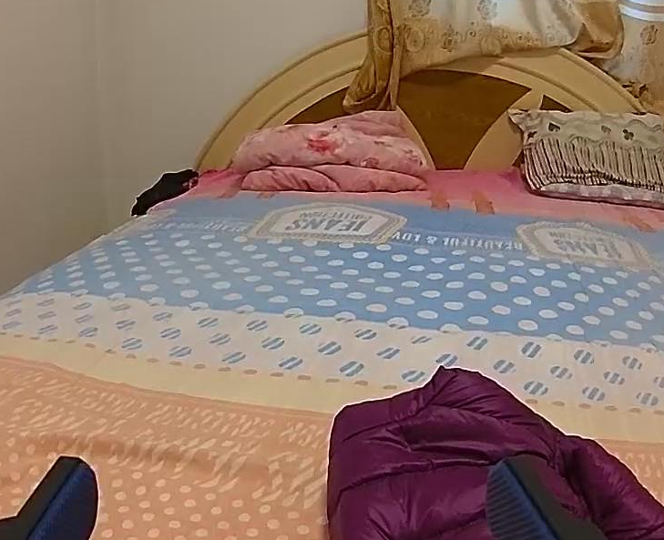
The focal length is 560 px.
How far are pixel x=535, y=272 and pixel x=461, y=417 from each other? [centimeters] 65.1 cm.
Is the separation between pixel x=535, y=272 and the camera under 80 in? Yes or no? Yes.
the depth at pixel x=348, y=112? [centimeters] 198.5 cm.
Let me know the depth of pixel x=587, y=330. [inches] 29.5 in.
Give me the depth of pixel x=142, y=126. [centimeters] 221.1 cm.
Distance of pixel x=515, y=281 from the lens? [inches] 36.1 in.
